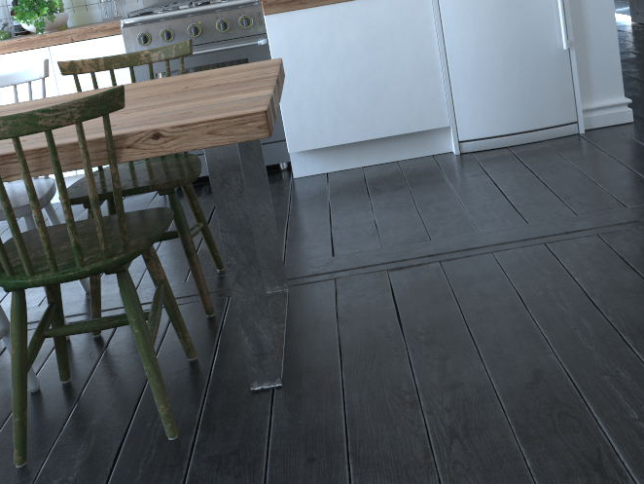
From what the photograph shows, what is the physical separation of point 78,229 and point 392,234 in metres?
1.27

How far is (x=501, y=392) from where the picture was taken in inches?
79.2

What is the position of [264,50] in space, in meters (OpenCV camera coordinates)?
(-0.28, -0.93, 4.09)

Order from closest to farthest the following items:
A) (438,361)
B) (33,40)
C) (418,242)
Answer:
(438,361), (418,242), (33,40)

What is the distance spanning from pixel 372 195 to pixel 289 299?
104cm

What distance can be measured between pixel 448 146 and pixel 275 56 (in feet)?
3.11

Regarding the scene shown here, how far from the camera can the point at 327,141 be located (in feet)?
13.3

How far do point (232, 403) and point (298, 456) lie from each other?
1.06ft

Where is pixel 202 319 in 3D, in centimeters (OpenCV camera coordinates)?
(-37, 23, 271)

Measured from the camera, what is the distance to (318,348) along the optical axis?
2.39m

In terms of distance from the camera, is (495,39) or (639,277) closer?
(639,277)

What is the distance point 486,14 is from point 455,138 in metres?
0.61

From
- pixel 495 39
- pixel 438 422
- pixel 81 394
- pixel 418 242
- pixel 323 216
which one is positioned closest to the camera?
pixel 438 422

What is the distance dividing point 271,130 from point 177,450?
0.75m

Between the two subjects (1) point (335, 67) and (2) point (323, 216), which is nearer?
(2) point (323, 216)

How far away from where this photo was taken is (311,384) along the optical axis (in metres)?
2.21

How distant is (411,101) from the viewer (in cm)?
399

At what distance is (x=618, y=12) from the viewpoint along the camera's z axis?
7977 mm

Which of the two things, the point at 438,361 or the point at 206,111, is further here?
the point at 438,361

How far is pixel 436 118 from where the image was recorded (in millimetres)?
4024

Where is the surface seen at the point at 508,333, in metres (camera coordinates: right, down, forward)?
(0.48, 0.23, 2.27)

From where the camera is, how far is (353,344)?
237cm

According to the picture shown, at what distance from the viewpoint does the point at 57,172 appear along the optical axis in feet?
6.00
